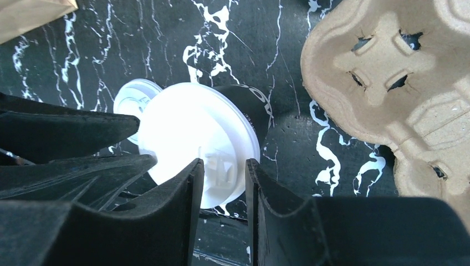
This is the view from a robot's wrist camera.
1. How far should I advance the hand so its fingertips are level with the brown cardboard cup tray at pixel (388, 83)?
About 77 millimetres.
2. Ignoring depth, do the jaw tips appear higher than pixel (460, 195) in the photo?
Yes.
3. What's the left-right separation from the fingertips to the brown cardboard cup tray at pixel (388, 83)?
Right 137 millimetres.
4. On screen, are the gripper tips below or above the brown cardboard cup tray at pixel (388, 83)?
Below.
